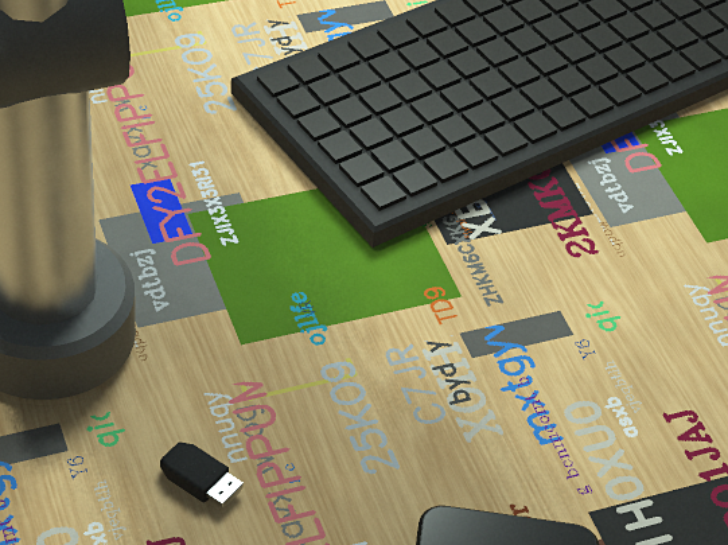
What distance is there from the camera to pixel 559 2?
1.03 metres

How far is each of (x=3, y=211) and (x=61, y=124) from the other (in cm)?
5.4

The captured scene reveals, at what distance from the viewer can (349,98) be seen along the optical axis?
961mm

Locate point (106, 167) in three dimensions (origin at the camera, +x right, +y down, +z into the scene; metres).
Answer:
(-0.128, -0.052, 0.937)

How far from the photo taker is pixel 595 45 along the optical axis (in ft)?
3.30

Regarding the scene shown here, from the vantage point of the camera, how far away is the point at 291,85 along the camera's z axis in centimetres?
96.4

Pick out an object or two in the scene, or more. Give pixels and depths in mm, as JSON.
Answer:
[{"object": "keyboard", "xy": [552, 59], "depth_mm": 994}, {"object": "plug", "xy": [199, 474], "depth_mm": 800}]

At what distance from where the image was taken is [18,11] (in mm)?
691

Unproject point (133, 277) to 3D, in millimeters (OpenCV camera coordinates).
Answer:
(-109, 3, 887)

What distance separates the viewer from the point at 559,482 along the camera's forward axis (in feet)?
2.70

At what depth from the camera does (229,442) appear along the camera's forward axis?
82.5cm

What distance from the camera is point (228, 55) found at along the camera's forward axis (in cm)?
100.3
